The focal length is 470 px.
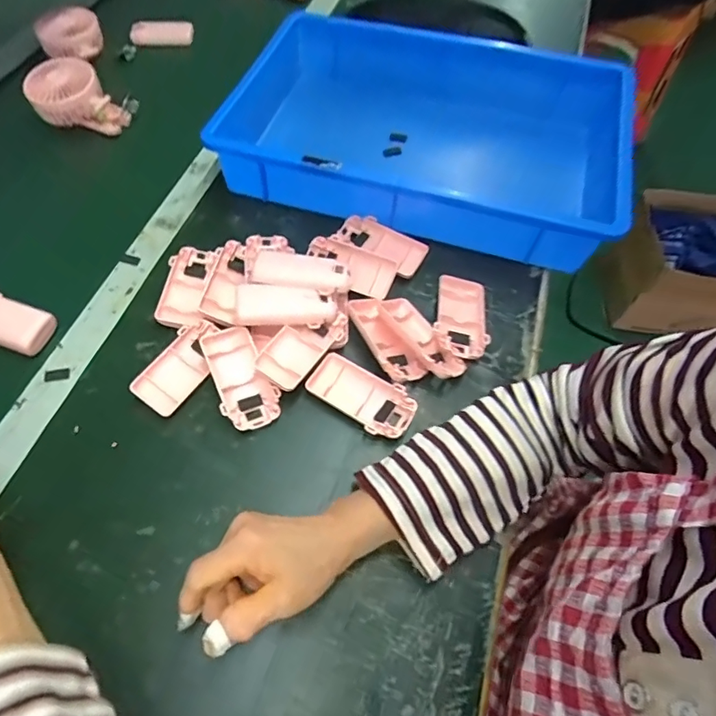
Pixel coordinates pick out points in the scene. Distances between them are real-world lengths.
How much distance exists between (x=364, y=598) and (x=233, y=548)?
116 mm

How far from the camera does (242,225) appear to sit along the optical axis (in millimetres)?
540

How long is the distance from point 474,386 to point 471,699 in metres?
0.24

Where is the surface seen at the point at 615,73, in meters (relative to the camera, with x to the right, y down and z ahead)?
(0.309, -0.344, 0.600)

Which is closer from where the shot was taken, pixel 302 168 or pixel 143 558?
pixel 143 558

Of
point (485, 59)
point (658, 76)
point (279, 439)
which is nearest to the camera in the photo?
point (279, 439)

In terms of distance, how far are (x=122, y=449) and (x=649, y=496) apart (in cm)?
38.0

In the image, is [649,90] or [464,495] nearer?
[464,495]

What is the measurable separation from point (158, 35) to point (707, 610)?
926 mm

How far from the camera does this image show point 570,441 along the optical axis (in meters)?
0.36

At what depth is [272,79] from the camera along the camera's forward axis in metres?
0.61

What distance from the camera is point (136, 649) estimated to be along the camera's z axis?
1.063 ft

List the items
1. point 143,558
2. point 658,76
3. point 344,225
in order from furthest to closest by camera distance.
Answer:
point 658,76 → point 344,225 → point 143,558

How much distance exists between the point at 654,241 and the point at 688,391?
125.8 centimetres

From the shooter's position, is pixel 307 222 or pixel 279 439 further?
pixel 307 222

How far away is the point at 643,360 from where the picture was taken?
32.0cm

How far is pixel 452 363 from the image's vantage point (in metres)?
0.45

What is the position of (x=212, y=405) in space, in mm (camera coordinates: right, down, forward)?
(-134, 43, 422)

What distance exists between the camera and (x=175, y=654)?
0.33 metres

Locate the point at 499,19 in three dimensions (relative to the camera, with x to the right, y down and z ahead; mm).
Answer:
(193, -467, 671)

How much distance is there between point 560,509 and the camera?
443 millimetres

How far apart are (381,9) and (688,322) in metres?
1.08

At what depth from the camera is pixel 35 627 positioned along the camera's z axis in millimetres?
260
